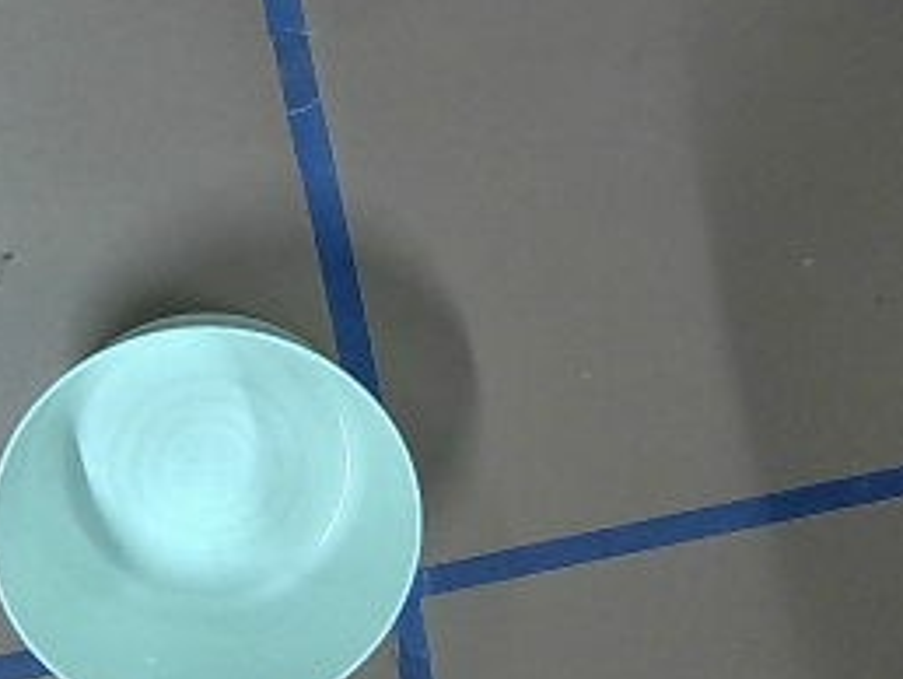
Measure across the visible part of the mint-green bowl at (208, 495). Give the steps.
Actual size ≈ 11.5 cm
Edge pixels: (58, 382), (348, 671)
Apparent size = √((348 − 58)² + (671 − 382)²) = 409 px
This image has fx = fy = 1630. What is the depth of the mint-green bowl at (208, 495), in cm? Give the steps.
Distance from the camera = focal length × actual size ÷ apparent size = 1630 × 11.5 ÷ 409 = 45.8 cm
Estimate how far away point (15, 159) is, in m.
0.46
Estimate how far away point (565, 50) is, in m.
0.46
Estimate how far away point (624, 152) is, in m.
0.47
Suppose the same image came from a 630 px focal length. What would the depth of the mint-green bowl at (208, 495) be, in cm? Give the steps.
Distance from the camera = focal length × actual size ÷ apparent size = 630 × 11.5 ÷ 409 = 17.7 cm
